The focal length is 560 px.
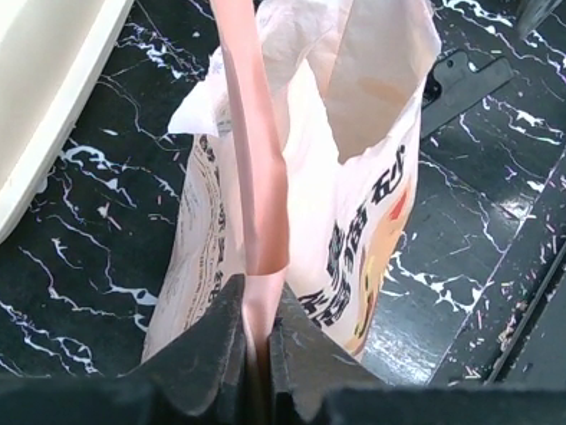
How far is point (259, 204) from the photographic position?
10.9cm

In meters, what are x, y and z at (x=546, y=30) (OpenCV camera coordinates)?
(0.221, -0.152, 0.474)

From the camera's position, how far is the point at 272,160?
0.107m

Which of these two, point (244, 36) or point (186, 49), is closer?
point (244, 36)

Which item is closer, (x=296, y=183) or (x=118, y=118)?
(x=296, y=183)

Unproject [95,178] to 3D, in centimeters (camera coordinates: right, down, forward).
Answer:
(-13.5, -2.4, 40.0)

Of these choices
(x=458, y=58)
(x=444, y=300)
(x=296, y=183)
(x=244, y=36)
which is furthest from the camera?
(x=458, y=58)

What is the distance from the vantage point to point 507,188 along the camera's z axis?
43.7cm

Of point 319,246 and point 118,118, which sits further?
point 118,118

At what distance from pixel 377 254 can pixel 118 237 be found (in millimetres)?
213

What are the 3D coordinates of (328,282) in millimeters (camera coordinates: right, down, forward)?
(16, 25, 198)

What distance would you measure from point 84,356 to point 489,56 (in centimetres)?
38.7

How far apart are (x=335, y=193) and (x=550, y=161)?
0.325m

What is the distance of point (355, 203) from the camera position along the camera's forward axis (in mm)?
208

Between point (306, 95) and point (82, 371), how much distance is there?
28.0 centimetres

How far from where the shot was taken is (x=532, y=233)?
1.426ft

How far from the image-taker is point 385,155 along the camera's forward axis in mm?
216

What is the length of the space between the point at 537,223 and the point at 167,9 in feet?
1.093

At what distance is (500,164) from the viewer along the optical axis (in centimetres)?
44.1

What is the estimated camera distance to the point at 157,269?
0.390 m

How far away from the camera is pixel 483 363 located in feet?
1.356

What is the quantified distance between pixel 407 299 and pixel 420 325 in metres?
0.020

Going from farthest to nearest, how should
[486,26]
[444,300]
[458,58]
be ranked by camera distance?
[486,26], [458,58], [444,300]
